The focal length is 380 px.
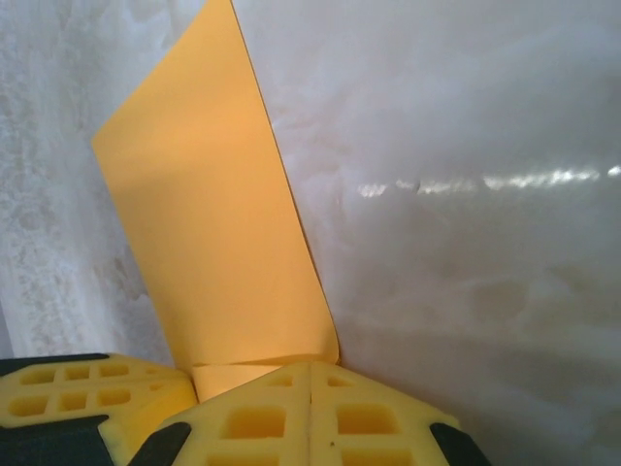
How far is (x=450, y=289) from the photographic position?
68 mm

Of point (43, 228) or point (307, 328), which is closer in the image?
point (307, 328)

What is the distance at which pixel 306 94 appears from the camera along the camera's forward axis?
0.271 feet

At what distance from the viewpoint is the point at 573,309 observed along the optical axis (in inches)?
2.19

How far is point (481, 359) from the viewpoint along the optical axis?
67 mm

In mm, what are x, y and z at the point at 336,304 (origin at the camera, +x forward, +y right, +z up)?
(88, 6, -15)

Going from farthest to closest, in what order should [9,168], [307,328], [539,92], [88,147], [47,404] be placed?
[9,168] → [88,147] → [47,404] → [307,328] → [539,92]

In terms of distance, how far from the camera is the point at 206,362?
13.6 cm

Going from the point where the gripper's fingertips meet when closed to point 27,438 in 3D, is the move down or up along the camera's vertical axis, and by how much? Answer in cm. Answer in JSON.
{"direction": "down", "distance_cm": 1.9}

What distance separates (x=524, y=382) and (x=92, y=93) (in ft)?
0.602

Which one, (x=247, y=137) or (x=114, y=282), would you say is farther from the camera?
(x=114, y=282)

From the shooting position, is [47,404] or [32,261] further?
[32,261]

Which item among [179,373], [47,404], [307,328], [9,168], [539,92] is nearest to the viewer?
[539,92]

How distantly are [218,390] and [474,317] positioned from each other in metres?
0.099

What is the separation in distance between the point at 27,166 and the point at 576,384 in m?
0.326

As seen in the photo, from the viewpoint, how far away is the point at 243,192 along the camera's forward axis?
0.103 meters

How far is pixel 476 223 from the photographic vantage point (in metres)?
0.063

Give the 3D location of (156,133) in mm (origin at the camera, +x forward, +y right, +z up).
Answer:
(130, -53, 35)

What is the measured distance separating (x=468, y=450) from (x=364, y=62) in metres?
0.068

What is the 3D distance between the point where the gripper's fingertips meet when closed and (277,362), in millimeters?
17

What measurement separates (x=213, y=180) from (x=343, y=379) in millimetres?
66

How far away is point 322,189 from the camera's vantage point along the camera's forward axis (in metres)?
0.084

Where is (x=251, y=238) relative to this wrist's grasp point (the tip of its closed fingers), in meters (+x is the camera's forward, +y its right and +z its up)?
(0.011, -0.017, 0.035)

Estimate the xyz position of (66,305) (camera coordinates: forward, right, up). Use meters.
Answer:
(0.268, -0.173, -0.048)

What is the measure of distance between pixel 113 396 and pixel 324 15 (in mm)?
136

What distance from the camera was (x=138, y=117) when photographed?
5.40 inches

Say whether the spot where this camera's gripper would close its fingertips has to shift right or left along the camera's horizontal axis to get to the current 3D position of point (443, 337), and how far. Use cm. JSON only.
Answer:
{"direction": "right", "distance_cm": 2.4}
